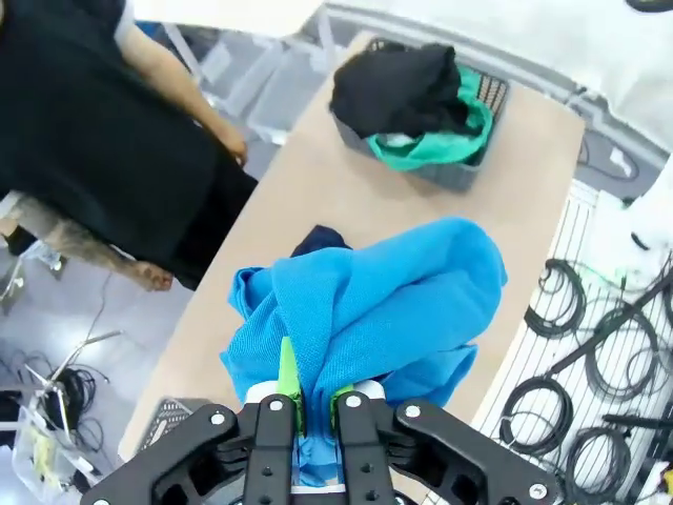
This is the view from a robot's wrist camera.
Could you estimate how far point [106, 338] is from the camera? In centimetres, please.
171.1cm
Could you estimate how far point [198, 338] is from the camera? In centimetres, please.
72.7cm
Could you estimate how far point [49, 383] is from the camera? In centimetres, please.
149.2cm
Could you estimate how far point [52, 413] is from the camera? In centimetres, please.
162.6cm
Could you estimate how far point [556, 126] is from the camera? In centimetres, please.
71.5cm
